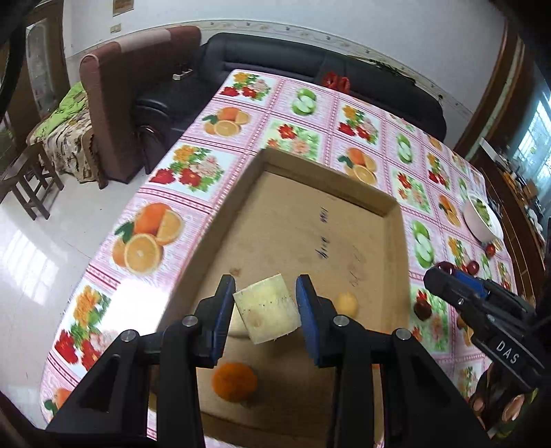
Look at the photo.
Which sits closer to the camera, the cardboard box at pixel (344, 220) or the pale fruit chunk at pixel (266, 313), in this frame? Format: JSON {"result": "pale fruit chunk"}
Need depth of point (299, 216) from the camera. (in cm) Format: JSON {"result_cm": 25.1}
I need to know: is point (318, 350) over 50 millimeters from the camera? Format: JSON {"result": true}
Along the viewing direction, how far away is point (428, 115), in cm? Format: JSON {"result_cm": 102.9}
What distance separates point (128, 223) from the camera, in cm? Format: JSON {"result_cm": 20.9}
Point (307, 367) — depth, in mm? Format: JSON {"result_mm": 155}
